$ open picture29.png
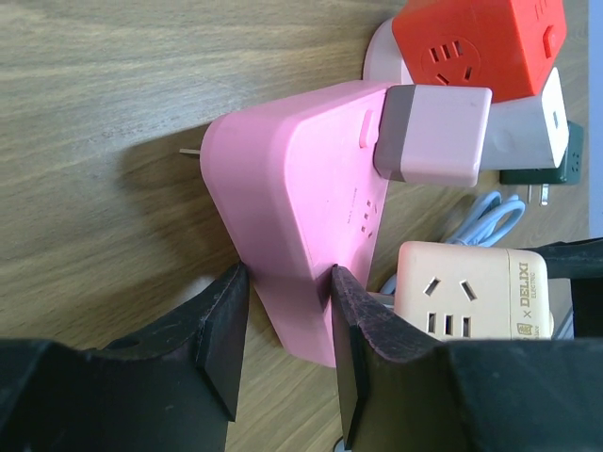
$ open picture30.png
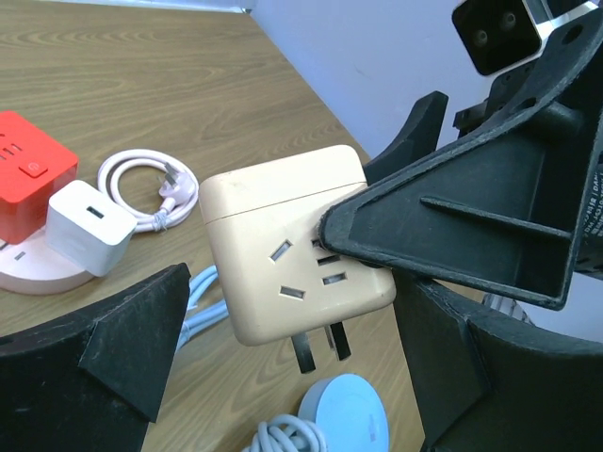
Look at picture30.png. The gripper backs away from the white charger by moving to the right.
